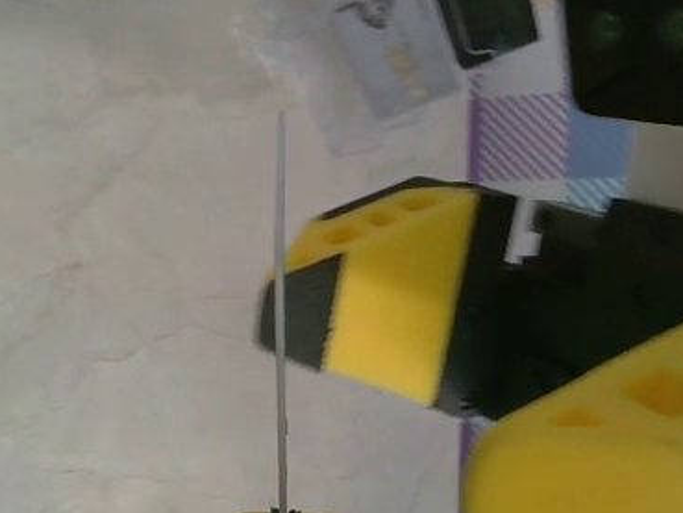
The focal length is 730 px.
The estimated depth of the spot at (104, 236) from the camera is 13 in.
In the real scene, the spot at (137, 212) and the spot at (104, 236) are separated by 1 in, point to point.
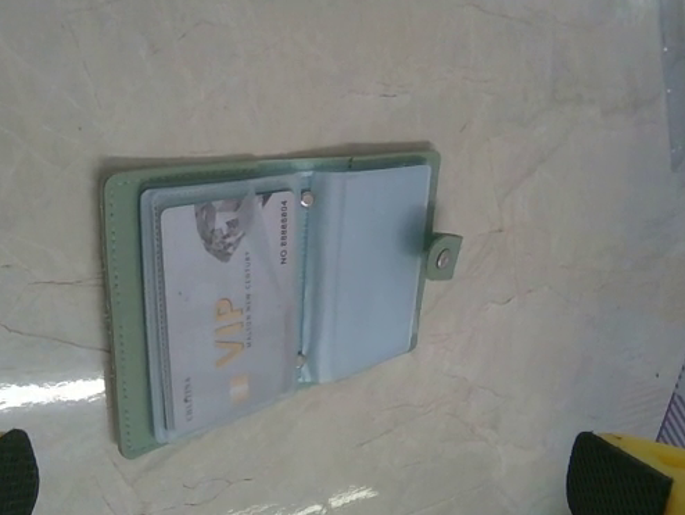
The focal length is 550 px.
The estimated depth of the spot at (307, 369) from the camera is 9 in.
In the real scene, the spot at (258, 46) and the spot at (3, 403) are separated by 6 in, point to point.
